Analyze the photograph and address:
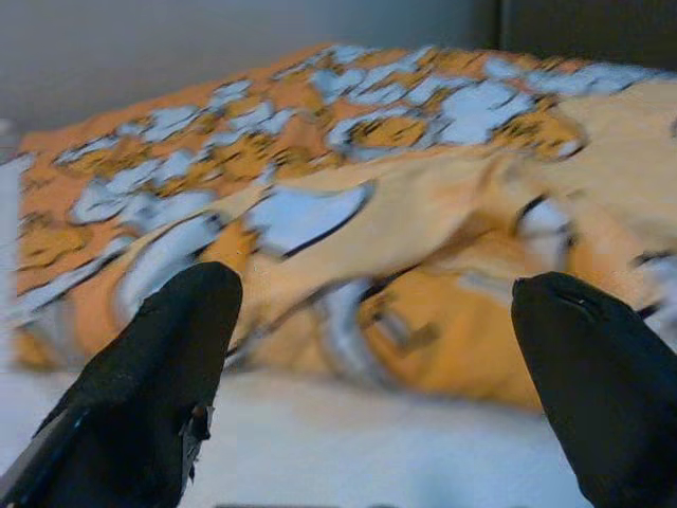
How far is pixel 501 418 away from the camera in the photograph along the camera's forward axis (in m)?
0.266

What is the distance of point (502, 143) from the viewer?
52.9 centimetres

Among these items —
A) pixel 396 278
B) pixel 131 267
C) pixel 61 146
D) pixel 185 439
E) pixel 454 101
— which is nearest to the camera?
pixel 185 439

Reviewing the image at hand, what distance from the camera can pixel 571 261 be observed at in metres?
0.287

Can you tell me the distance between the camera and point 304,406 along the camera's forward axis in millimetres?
300

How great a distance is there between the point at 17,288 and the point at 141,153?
0.363 m

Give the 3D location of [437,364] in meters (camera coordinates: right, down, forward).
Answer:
(0.060, 0.068, 0.268)

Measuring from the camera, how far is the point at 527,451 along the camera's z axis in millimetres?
252

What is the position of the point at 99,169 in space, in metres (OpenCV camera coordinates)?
(-0.424, -0.152, 0.760)

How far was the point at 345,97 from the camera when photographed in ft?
2.645

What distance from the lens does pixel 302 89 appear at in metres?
0.822

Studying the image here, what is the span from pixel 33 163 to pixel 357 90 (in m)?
0.664

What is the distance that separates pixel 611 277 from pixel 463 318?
9.3 centimetres

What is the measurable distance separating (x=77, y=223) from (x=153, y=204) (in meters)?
0.118

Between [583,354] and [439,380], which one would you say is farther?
[439,380]

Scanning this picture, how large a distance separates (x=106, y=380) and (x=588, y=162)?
514mm

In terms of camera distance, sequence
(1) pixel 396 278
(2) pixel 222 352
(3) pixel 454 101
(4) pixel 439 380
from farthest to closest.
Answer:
(3) pixel 454 101
(1) pixel 396 278
(4) pixel 439 380
(2) pixel 222 352

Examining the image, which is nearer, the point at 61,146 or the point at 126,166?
the point at 126,166

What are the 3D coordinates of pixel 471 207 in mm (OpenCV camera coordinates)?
(105, -38, 346)

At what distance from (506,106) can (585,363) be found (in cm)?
62.0

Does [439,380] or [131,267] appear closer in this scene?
[439,380]

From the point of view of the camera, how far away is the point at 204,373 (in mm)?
81

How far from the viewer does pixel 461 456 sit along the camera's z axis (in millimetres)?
256
